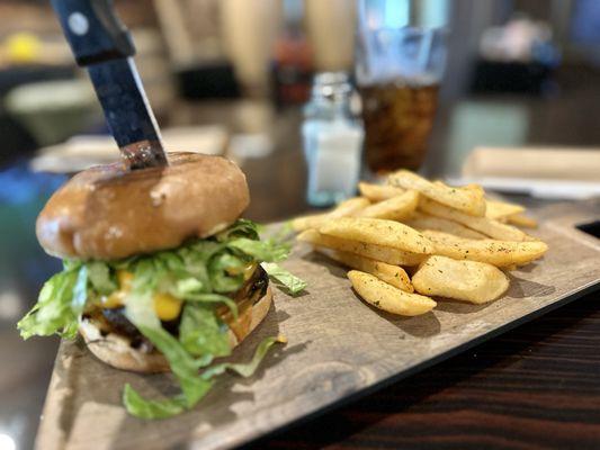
Q1. How long do you think the salt shaker is in mm? Leave out the unit.
A1. 115

Q2. The burger top bun at 142,207: how long in mm? Leave out the unit.
A2. 105

Q3. Tell me the distance from the viewpoint to the burger top bun at 142,207. In mm, please. Leave out the unit.
A3. 284

Q4. How wide is the salt shaker where the fingers would close on it in mm? Leave out the unit.
A4. 51

Q5. Now determine: the salt shaker or the burger patty, which is farther from the camera?
A5. salt shaker

